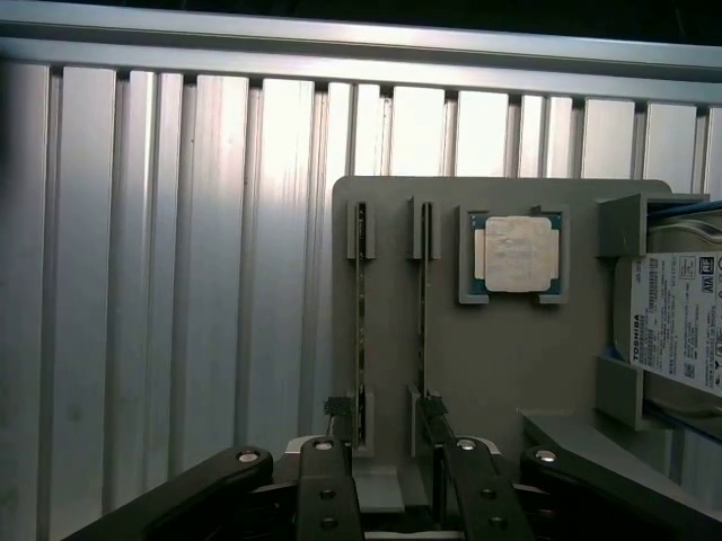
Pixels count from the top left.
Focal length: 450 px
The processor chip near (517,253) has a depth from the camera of 25.3 cm.
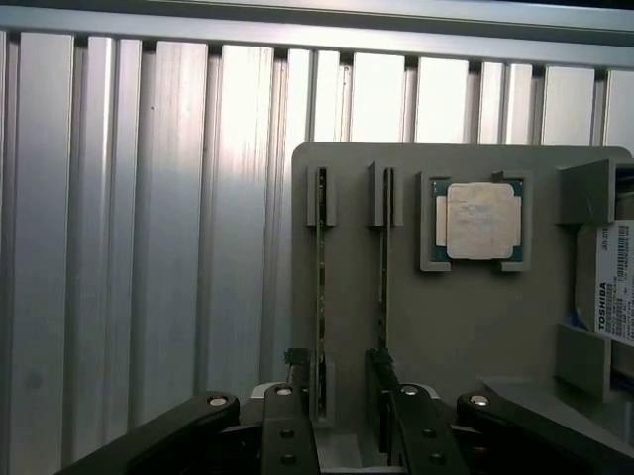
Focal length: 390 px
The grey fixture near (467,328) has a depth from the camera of 23.3 cm.
